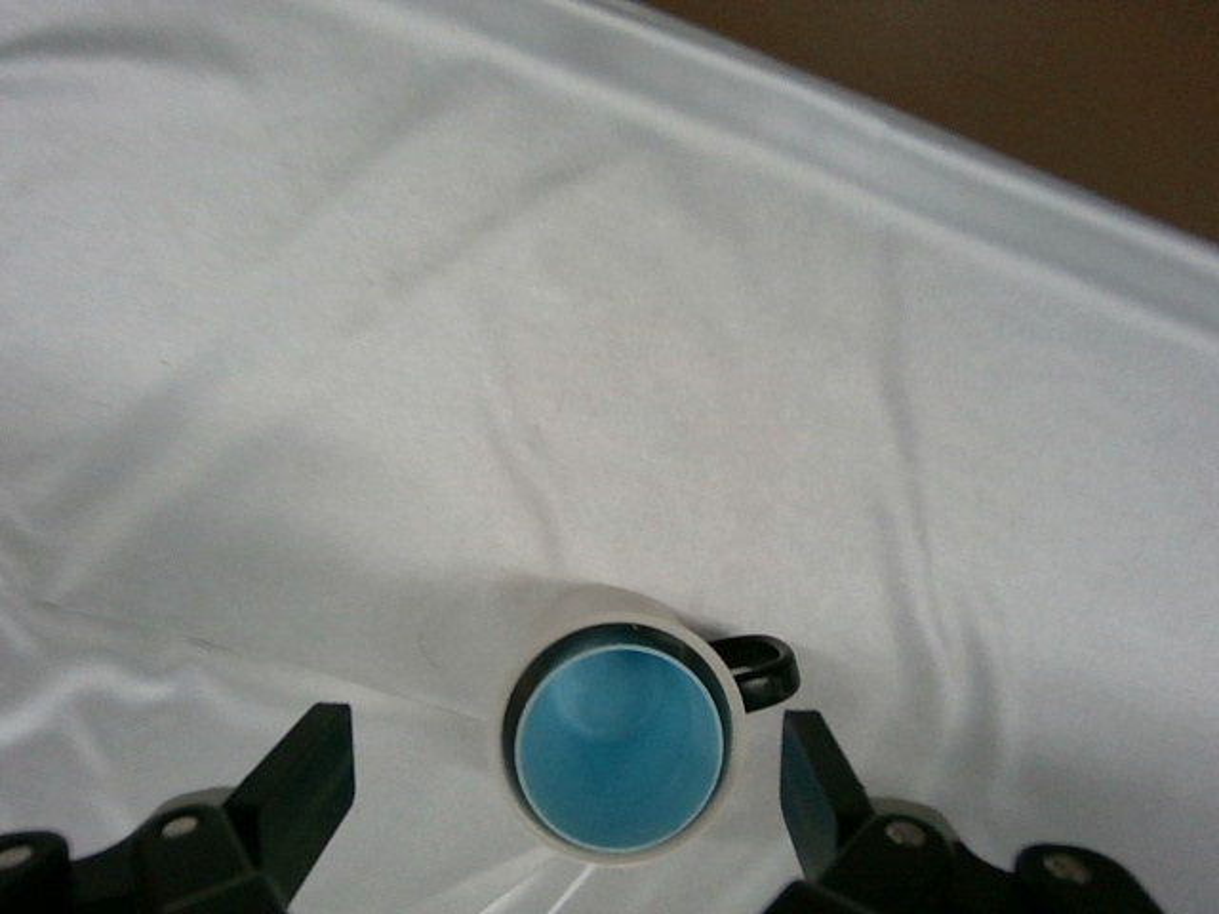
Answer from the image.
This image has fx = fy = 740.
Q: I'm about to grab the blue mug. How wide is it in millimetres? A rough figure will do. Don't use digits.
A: Eighty-three millimetres
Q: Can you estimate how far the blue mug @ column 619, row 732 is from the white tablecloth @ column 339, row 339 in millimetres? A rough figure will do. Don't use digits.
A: Two hundred nineteen millimetres
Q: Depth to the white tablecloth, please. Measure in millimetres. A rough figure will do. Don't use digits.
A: Three hundred thirty-nine millimetres
